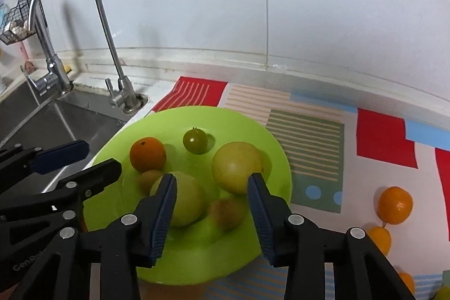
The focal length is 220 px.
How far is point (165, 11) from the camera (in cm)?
32.3
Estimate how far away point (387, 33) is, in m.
0.195
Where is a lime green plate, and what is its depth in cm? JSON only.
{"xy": [264, 139], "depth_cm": 23.2}
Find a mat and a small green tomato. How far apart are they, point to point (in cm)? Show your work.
Mat: at (384, 139), depth ≈ 21.9 cm
Small green tomato: at (195, 140), depth ≈ 23.4 cm
Offset in the image plane ≈ 24.7 cm
Depth offset = 23.4 - 21.9 = 1.5 cm
Straight-line distance = sqrt(offset in the image plane^2 + depth offset^2) = sqrt(24.7^2 + 1.5^2) = 24.7 cm
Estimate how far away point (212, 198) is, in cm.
19.7
